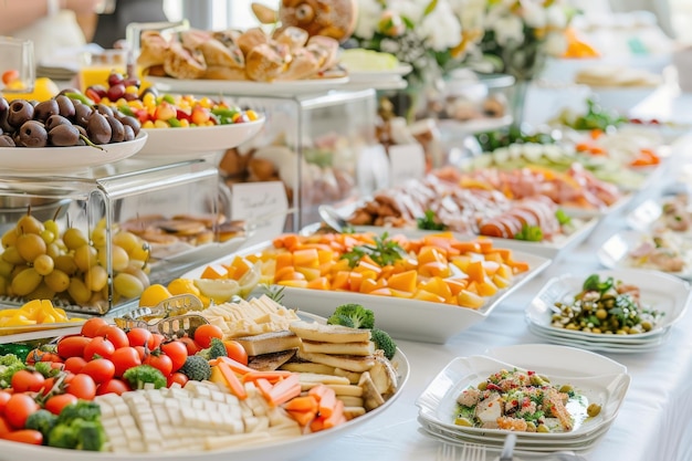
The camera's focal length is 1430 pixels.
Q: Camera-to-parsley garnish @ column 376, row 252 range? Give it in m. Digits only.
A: 1.8
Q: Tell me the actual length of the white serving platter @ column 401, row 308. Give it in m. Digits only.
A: 0.4
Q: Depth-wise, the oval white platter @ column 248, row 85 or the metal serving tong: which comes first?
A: metal serving tong
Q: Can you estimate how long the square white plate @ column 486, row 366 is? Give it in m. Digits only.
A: 0.2
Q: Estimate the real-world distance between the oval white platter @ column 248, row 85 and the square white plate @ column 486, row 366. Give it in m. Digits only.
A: 0.6
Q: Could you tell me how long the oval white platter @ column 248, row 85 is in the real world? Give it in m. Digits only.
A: 0.3
